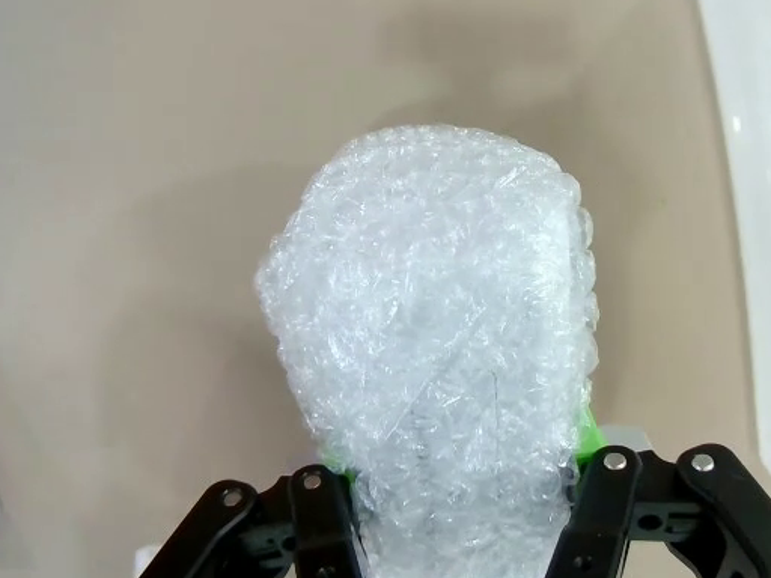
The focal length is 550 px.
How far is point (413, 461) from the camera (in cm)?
10.3
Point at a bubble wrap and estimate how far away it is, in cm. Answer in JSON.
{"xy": [426, 280], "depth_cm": 9.8}
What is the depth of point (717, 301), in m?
0.250
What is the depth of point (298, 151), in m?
0.218
